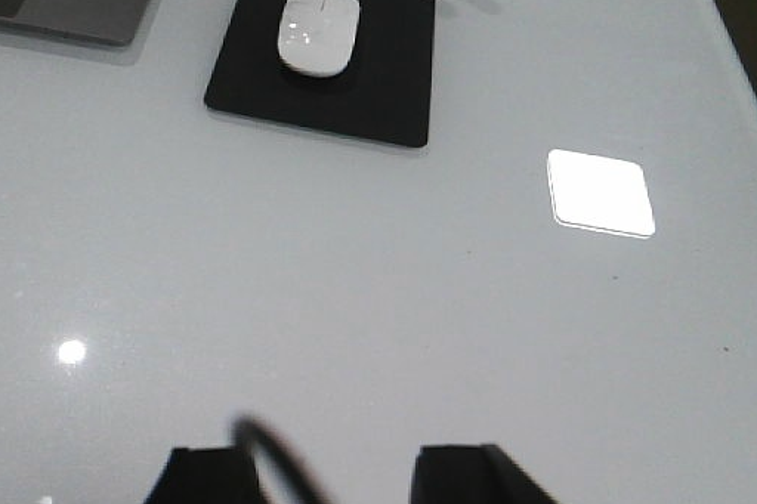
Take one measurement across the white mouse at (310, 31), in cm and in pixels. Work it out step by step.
True span ≈ 5.7 cm
Opposite edges: (279, 26), (353, 39)
Apparent span = √((353 − 279)² + (39 − 26)²) = 75 px
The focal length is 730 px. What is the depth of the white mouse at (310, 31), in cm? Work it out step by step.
Distance from the camera = focal length × true span / apparent span = 730 × 5.7 / 75 = 55.5 cm
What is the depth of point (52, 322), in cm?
40.0
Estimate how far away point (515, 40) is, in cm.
62.6
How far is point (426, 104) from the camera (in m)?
0.555
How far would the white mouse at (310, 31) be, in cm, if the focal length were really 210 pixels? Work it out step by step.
Distance from the camera = focal length × true span / apparent span = 210 × 5.7 / 75 = 16.0 cm
